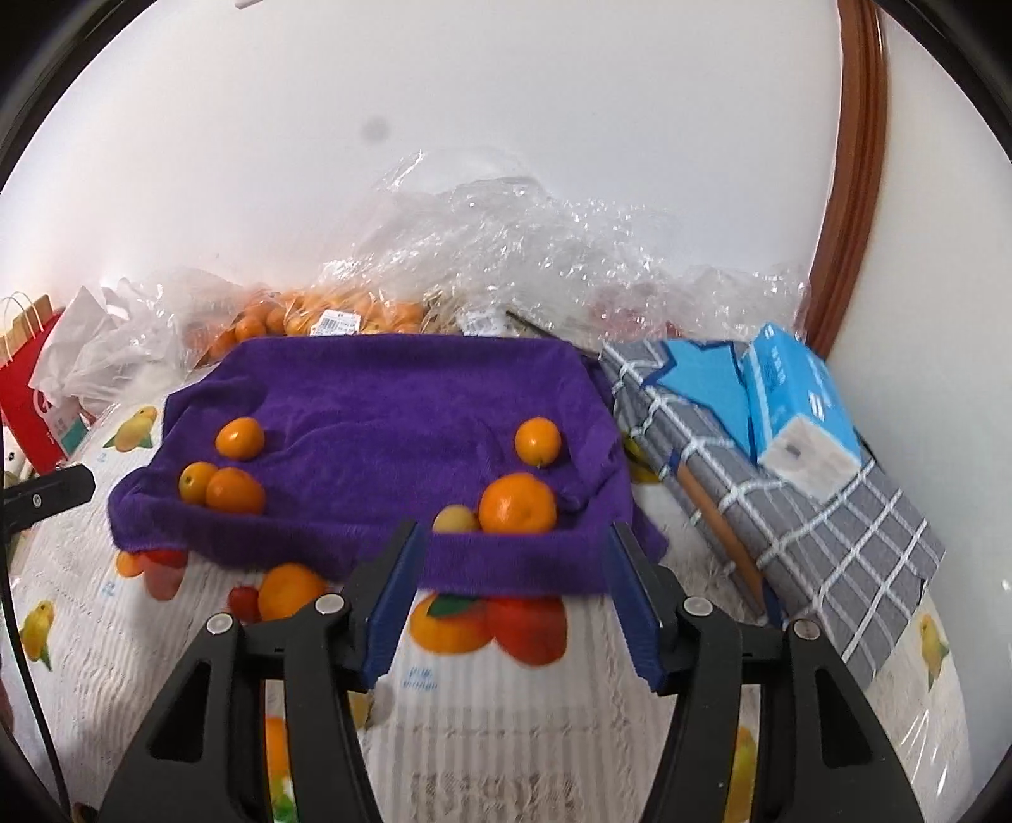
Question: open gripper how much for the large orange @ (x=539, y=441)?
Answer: Around 3.2 centimeters, I'd say.

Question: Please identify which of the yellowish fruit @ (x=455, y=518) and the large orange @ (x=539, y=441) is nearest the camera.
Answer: The yellowish fruit is closest.

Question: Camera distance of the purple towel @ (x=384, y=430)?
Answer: Its depth is about 28.0 centimeters.

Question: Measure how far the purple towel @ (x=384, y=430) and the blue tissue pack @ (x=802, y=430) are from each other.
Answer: About 30.6 centimeters.

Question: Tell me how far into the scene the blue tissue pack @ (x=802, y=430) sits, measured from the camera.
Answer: The depth is 22.0 centimeters.

